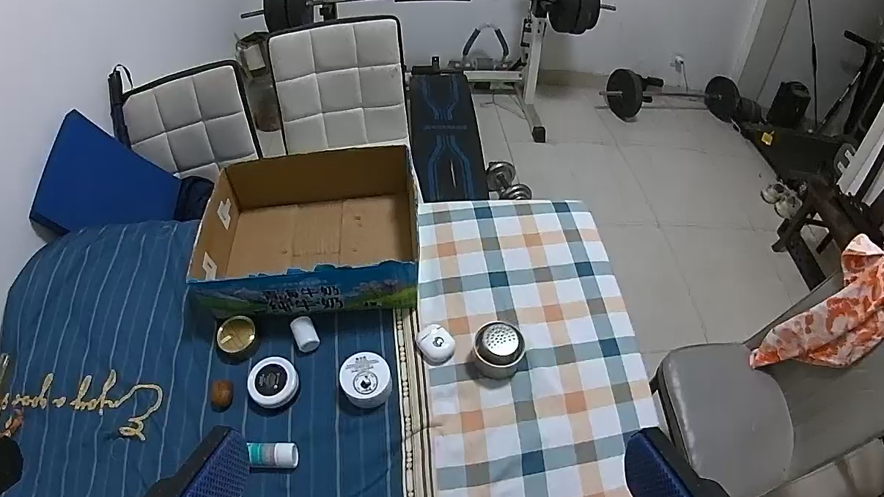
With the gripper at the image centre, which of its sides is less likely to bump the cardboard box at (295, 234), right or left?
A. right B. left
A.
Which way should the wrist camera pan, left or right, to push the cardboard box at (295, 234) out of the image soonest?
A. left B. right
B.
